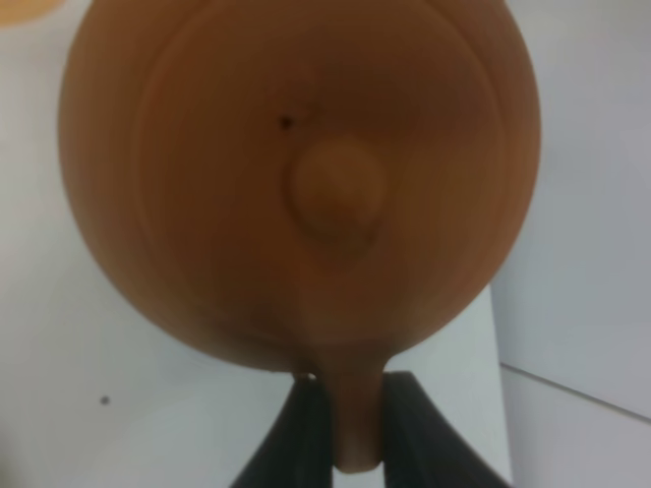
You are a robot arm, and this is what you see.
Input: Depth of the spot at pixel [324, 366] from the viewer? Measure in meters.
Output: The spot at pixel [324, 366] sits 0.117 m from the camera.
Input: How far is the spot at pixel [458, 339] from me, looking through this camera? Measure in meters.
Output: The camera sees the spot at pixel [458, 339] at a depth of 0.369 m.
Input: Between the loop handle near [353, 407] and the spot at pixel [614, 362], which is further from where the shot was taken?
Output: Of the spot at pixel [614, 362] and the loop handle near [353, 407], the one sitting further away is the spot at pixel [614, 362].
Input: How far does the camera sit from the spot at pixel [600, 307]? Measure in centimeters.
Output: The estimated depth of the spot at pixel [600, 307] from the camera is 34.6 cm.
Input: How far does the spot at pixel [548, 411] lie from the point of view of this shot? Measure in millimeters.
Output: In this image, the depth of the spot at pixel [548, 411] is roughly 408 mm.
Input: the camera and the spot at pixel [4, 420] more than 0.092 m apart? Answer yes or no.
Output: yes
